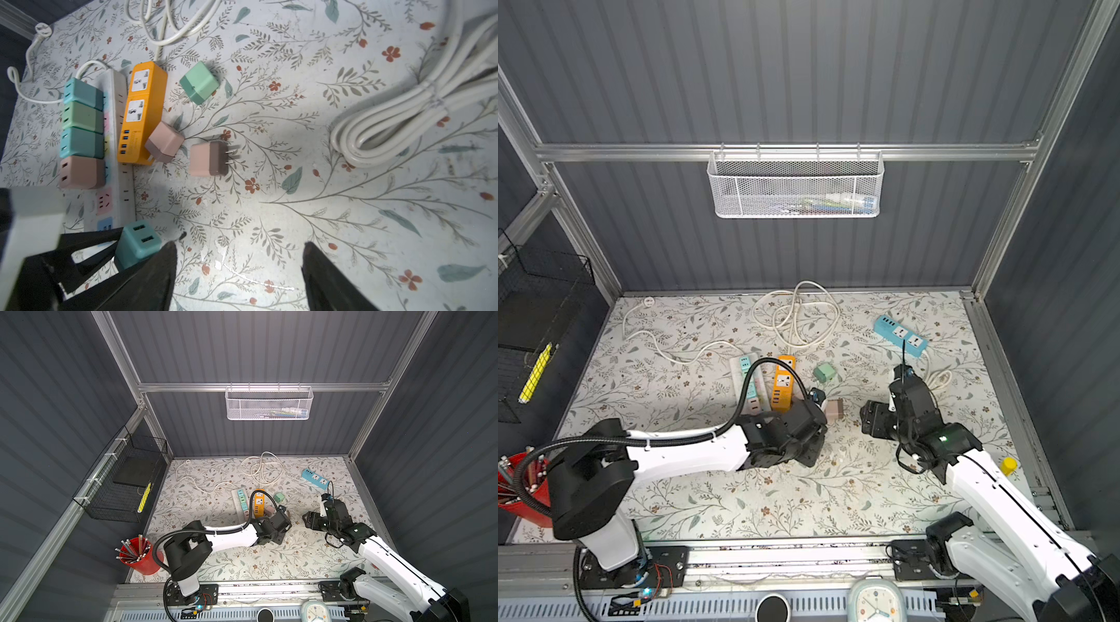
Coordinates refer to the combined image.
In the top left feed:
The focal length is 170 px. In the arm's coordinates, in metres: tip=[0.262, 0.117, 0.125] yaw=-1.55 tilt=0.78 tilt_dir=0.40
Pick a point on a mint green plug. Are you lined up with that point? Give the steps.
Mint green plug: at (198, 81)
Spot straight below the gripper: (277, 225)
Gap right in the picture ≈ -0.098 m
Gap up in the picture ≈ 0.179 m
Picture right, in the arm's axes = (cos(yaw), sin(yaw)) = (cos(-1.55), sin(-1.55)) = (0.021, -1.000)
Picture up, in the arm's axes = (-sin(yaw), cos(yaw)) = (1.000, 0.021)
Move = gap right × picture right + gap up × picture up = -0.098 × (0.021, -1.000) + 0.179 × (1.000, 0.021) = (0.177, 0.102) m
New position = tip + move = (0.262, 0.117) + (0.177, 0.102) = (0.439, 0.219) m
Distance to move = √(0.177² + 0.102²) = 0.204 m
Lined up (within 0.02 m)? 0.204 ≥ 0.02, so no
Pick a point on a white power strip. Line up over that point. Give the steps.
White power strip: at (120, 89)
Spot straight below the gripper: (277, 225)
Gap right in the picture ≈ -0.283 m
Gap up in the picture ≈ 0.216 m
Picture right, in the arm's axes = (cos(yaw), sin(yaw)) = (cos(-1.55), sin(-1.55)) = (0.021, -1.000)
Picture up, in the arm's axes = (-sin(yaw), cos(yaw)) = (1.000, 0.021)
Move = gap right × picture right + gap up × picture up = -0.283 × (0.021, -1.000) + 0.216 × (1.000, 0.021) = (0.210, 0.288) m
New position = tip + move = (0.262, 0.117) + (0.210, 0.288) = (0.472, 0.405) m
Distance to move = √(0.210² + 0.288²) = 0.356 m
Lined up already (within 0.02 m)? 0.356 ≥ 0.02, so no
